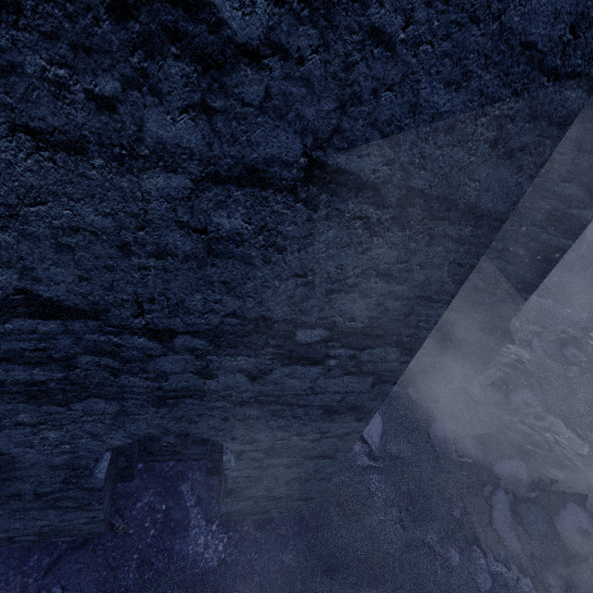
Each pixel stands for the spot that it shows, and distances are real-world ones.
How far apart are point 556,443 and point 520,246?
3.97m

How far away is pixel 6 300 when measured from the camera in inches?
56.7

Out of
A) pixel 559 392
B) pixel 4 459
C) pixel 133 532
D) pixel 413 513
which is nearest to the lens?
pixel 4 459

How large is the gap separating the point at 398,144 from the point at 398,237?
0.48 m

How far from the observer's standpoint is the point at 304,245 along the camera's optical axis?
61.3 inches

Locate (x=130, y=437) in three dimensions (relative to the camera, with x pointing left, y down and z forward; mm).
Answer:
(1274, 1083, 2271)

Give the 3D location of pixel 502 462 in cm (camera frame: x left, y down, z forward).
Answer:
(-335, 270, 481)

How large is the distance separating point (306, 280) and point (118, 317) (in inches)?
41.3

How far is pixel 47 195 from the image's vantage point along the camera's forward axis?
3.96 feet

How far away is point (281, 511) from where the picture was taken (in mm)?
3771

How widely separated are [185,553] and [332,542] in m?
1.65

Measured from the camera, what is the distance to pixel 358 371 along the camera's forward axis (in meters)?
2.30

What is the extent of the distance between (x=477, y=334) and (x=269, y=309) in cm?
463

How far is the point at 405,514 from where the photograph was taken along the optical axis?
4098 millimetres

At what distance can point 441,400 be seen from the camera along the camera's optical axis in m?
5.79

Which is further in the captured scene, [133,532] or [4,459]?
[133,532]

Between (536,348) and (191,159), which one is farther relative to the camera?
(536,348)

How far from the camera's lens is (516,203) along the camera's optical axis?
64.7 inches

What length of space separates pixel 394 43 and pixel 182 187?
999 mm

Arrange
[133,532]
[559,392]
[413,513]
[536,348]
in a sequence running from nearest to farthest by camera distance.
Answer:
[133,532]
[413,513]
[559,392]
[536,348]

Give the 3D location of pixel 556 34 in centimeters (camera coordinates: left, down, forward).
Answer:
(-105, -106, 120)

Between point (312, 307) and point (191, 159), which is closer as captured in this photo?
point (191, 159)

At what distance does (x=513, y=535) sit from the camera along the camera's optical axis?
4.12m
